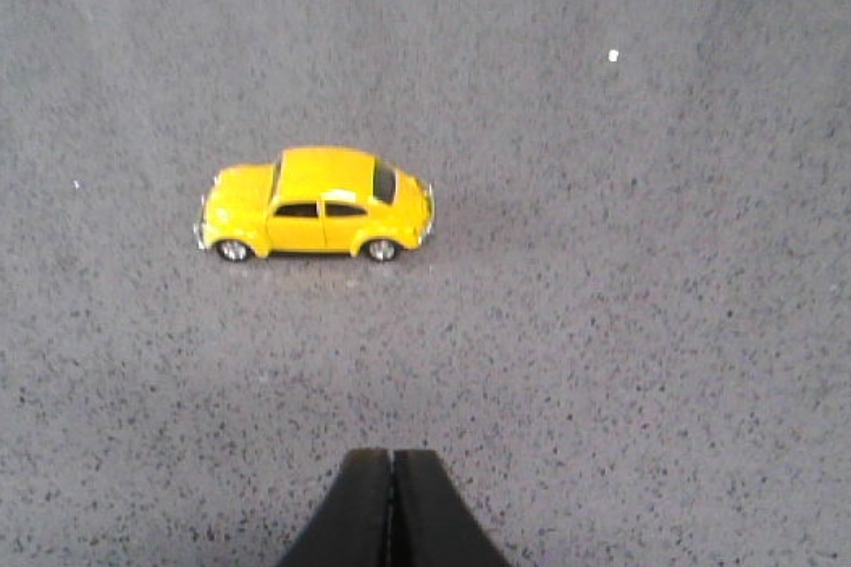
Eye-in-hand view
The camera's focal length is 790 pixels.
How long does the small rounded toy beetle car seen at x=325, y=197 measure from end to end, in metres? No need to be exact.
approximately 0.11m

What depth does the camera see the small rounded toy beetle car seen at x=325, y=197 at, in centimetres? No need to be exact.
approximately 35cm

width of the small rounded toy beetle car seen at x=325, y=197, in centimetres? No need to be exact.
approximately 5cm

